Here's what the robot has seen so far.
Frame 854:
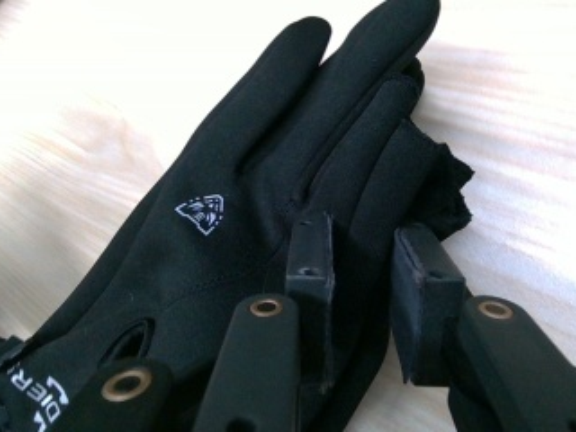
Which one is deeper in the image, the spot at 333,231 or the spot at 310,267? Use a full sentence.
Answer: Between the spot at 310,267 and the spot at 333,231, the object deeper in the scene is the spot at 333,231.
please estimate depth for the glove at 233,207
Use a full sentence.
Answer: The glove at 233,207 lies at roughly 4.4 inches from the camera.
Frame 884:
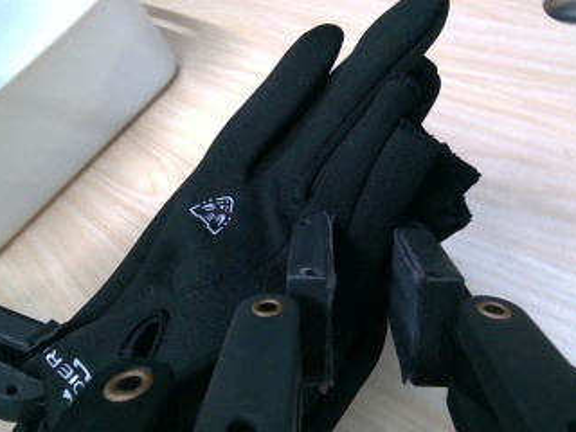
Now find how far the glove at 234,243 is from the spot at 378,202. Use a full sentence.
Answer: The straight-line distance between the spot at 378,202 and the glove at 234,243 is 1.6 inches.
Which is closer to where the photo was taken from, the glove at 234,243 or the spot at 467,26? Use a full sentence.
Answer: In the depth comparison of the glove at 234,243 and the spot at 467,26, the closer one is the glove at 234,243.
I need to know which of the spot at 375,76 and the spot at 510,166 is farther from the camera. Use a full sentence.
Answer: For the spot at 375,76 versus the spot at 510,166, the deeper object is the spot at 510,166.
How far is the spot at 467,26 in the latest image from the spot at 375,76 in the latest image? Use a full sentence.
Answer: The spot at 467,26 in the latest image and the spot at 375,76 in the latest image sit about 9.3 inches from each other.
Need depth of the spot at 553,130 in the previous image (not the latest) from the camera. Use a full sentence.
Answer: The spot at 553,130 in the previous image (not the latest) appears at a camera distance of 5.2 inches.
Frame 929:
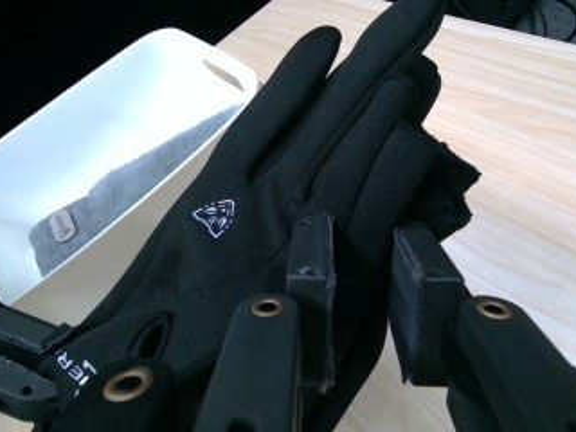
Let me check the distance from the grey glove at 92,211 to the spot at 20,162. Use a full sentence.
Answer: Taking depth into account, the grey glove at 92,211 and the spot at 20,162 are 5.2 inches apart.
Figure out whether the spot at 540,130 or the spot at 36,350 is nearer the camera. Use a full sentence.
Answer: For the spot at 36,350 versus the spot at 540,130, closer to the camera is the spot at 36,350.
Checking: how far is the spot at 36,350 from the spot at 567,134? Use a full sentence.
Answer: The segment joining the spot at 36,350 and the spot at 567,134 has a length of 14.5 inches.
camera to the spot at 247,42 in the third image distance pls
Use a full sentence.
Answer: Seen from the camera, the spot at 247,42 in the third image lies at a depth of 20.9 inches.
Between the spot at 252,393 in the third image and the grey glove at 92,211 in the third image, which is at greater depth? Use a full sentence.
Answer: When the spot at 252,393 in the third image and the grey glove at 92,211 in the third image are compared by camera distance, the farther is the grey glove at 92,211 in the third image.
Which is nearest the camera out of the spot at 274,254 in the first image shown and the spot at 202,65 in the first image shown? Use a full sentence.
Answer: Of the spot at 202,65 in the first image shown and the spot at 274,254 in the first image shown, the one nearer the lens is the spot at 274,254 in the first image shown.
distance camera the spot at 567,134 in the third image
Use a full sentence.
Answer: From the look of it, the spot at 567,134 in the third image is 11.7 inches from the camera.
